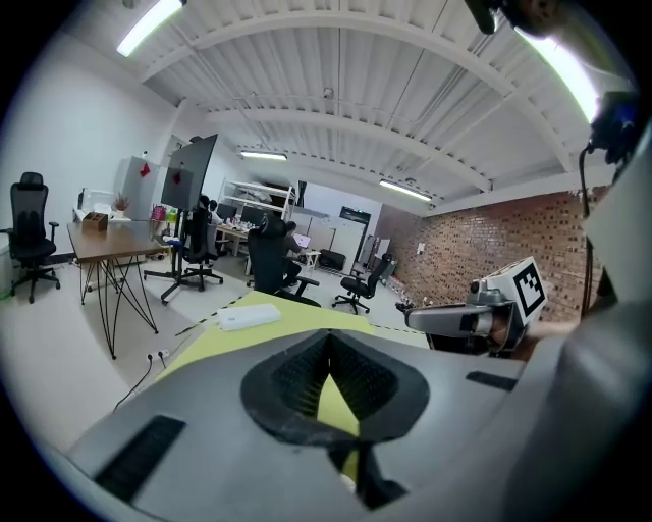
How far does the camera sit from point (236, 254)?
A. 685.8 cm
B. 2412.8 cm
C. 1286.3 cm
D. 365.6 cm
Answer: D
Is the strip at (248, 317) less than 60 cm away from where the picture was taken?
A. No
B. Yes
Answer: B
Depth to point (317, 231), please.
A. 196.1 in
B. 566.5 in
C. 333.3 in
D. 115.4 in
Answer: A
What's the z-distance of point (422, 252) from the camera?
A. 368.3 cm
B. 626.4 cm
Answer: A
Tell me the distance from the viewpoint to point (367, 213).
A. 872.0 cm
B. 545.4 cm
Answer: B
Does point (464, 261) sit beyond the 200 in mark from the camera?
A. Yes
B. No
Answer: B
